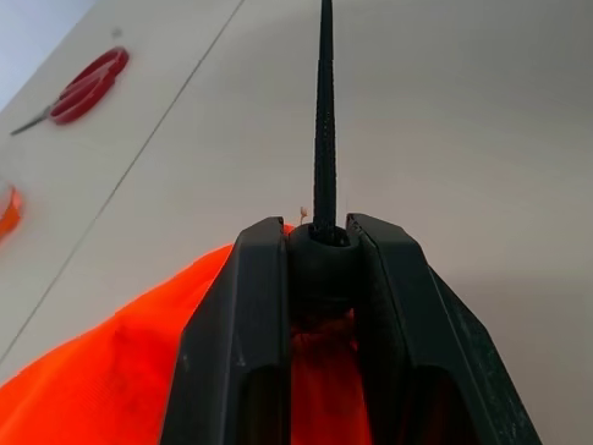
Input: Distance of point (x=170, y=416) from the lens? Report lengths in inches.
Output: Approx. 2.3 inches
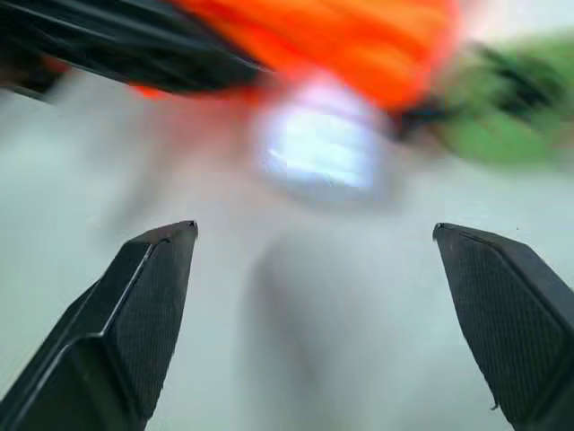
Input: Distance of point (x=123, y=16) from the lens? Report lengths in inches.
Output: Approx. 3.7 inches
